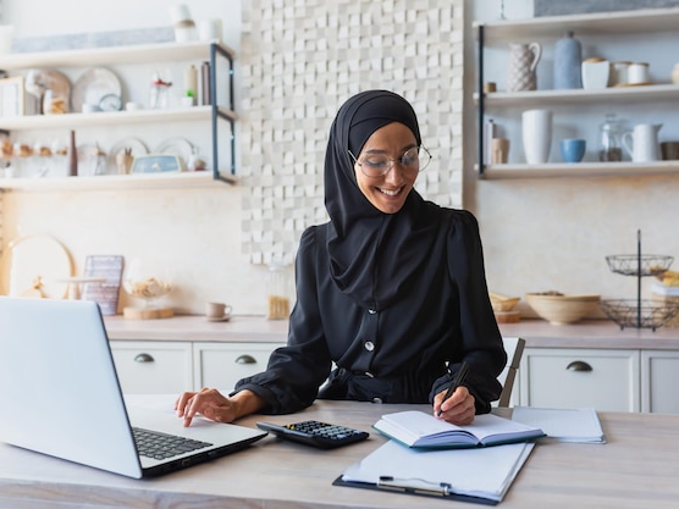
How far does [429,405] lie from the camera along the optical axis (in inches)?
59.6

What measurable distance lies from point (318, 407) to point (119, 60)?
263 centimetres

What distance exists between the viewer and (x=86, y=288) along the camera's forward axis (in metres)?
3.56

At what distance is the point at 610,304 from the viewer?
10.0ft

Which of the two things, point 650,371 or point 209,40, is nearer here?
point 650,371

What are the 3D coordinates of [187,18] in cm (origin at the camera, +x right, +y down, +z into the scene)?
(-70, -108, 343)

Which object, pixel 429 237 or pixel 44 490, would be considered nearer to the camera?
pixel 44 490

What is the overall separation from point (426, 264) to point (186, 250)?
7.21 ft

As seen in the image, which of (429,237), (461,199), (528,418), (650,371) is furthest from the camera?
(461,199)

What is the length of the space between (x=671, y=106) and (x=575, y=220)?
1.97 feet

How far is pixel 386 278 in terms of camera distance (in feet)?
5.28

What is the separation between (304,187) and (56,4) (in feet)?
5.29

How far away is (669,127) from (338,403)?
7.28 feet

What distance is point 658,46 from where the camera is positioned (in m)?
3.10

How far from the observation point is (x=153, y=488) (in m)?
0.99

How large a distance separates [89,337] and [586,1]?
8.93 feet

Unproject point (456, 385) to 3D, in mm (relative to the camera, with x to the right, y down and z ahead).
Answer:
(205, 230, 1311)

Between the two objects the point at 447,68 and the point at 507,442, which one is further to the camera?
the point at 447,68

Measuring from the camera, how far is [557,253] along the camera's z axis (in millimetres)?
3209

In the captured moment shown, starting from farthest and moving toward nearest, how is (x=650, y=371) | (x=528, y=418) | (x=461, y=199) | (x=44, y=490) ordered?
(x=461, y=199) → (x=650, y=371) → (x=528, y=418) → (x=44, y=490)

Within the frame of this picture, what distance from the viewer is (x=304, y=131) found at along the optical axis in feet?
11.2

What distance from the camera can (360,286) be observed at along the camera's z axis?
1.61 meters

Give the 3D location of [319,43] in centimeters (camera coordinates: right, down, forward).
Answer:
(-9, -96, 338)
